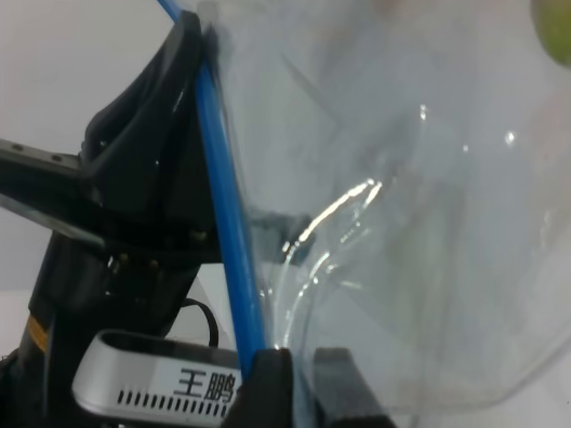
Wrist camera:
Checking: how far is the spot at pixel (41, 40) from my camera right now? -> 29.8 inches
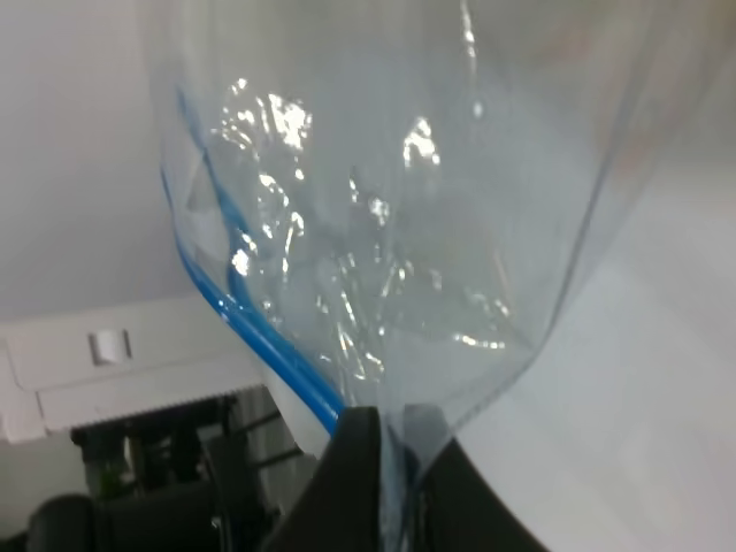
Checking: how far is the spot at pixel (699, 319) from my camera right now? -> 5.7 inches
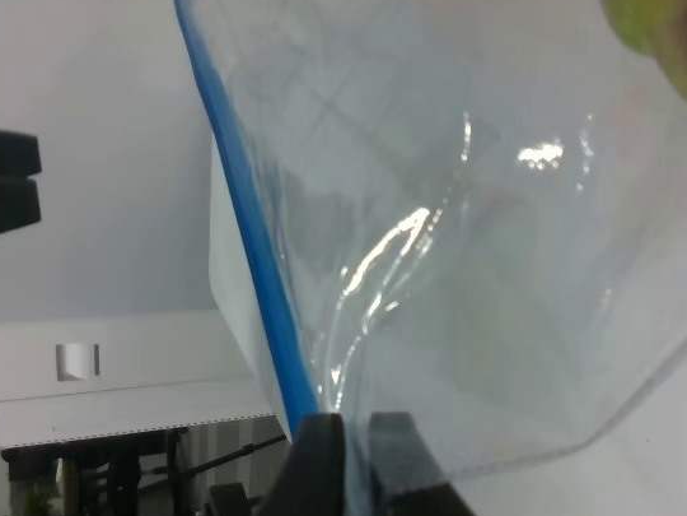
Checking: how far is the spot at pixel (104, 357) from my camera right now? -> 54.8 inches
